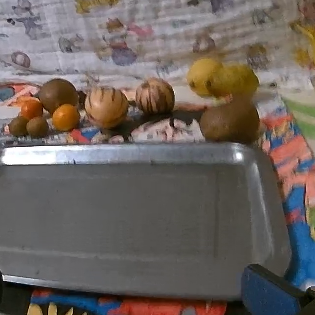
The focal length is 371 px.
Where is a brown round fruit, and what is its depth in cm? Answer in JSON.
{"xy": [58, 95], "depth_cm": 51.5}
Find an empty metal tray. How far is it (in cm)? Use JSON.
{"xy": [98, 219], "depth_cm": 28.2}
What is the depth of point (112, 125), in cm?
44.4
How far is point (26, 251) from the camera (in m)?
0.25
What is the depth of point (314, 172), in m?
0.26
